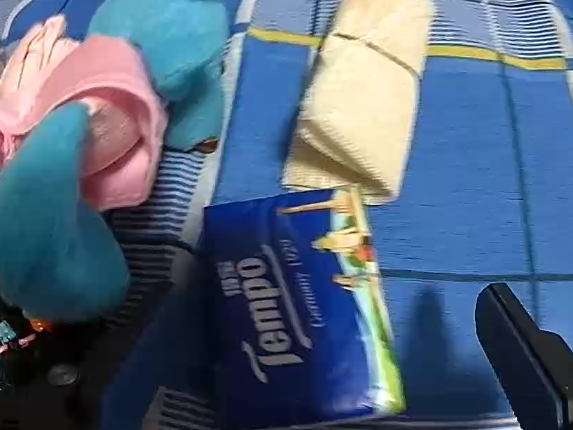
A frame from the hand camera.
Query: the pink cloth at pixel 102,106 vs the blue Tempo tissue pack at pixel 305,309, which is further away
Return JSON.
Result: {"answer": "blue Tempo tissue pack"}
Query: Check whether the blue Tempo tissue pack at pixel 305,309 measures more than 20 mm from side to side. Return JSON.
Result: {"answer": true}
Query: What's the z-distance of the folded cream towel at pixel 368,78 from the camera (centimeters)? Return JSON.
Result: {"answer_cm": 16.6}
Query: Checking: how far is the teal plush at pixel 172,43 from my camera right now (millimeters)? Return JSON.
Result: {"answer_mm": 129}
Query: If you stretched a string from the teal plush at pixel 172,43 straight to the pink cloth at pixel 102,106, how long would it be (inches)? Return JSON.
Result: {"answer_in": 1.6}
